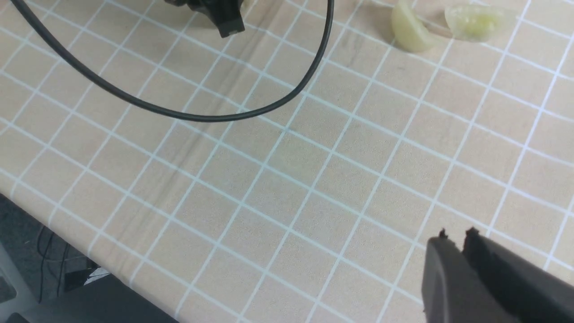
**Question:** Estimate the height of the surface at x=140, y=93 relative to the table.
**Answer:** approximately 0.0 cm

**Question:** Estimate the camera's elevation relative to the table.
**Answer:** approximately 34.5 cm

